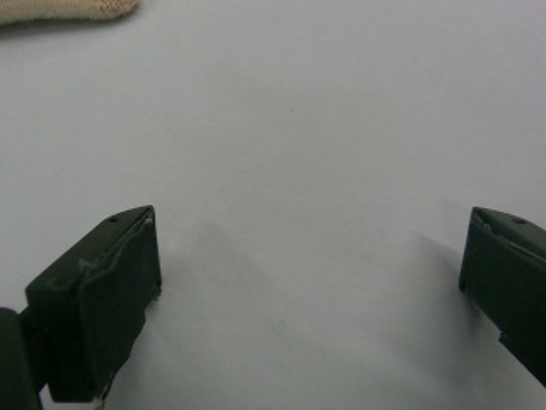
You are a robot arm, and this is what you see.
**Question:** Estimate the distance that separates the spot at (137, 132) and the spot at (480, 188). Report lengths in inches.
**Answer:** About 4.6in, straight-line.

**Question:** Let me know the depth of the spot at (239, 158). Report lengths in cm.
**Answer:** Around 12.4cm.

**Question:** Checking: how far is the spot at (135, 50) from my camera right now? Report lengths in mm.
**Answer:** I'd estimate 150mm.

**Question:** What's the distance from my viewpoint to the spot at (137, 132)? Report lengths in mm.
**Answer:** It's roughly 130mm from the lens.

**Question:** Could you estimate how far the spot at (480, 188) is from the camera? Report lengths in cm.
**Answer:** The spot at (480, 188) sits about 11.7cm away.

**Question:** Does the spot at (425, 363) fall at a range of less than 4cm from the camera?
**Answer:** no

